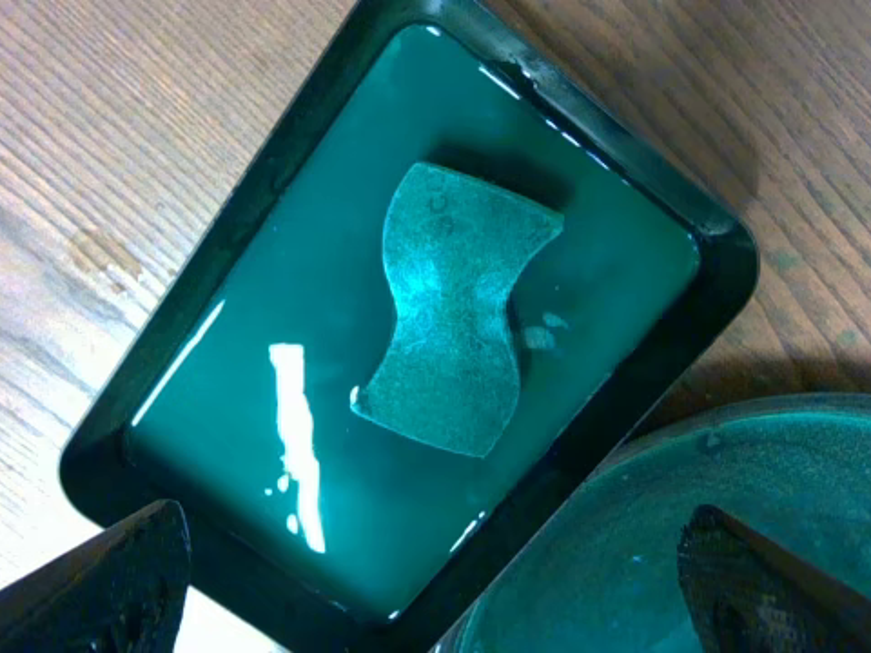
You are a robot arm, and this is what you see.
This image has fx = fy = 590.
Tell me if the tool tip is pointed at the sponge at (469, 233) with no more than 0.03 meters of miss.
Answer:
Yes
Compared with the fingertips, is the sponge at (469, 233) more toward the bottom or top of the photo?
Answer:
Top
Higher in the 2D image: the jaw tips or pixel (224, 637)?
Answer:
The jaw tips
